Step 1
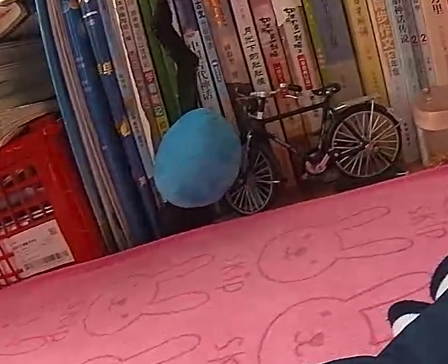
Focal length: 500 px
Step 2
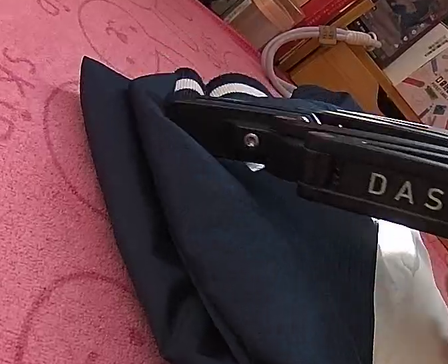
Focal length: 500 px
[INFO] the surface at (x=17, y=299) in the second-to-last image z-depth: 411 millimeters
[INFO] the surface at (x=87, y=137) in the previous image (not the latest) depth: 406 millimeters
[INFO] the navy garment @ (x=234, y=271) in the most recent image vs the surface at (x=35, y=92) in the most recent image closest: the navy garment @ (x=234, y=271) in the most recent image
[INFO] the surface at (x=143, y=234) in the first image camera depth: 428 millimeters
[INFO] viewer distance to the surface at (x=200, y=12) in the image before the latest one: 402 millimeters
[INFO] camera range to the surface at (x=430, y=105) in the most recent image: 550 millimeters
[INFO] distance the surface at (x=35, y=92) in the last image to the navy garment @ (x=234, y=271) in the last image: 106 millimeters
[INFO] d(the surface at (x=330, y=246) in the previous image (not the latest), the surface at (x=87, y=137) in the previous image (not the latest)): 218 millimeters
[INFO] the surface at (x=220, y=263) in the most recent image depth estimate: 130 millimeters
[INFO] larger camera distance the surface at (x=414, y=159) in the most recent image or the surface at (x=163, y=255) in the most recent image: the surface at (x=163, y=255) in the most recent image
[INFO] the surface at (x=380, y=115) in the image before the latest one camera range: 408 millimeters
